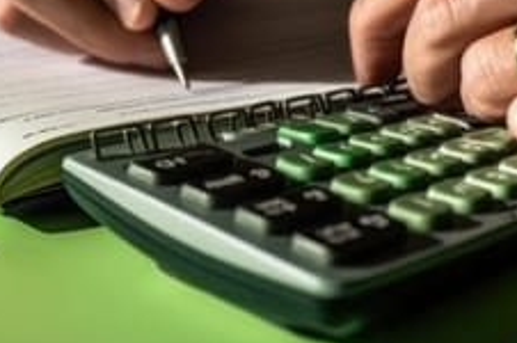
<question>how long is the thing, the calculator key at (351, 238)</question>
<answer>24 mm</answer>
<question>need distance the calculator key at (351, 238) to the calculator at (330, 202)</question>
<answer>21 mm</answer>
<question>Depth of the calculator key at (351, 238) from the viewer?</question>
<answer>373 mm</answer>
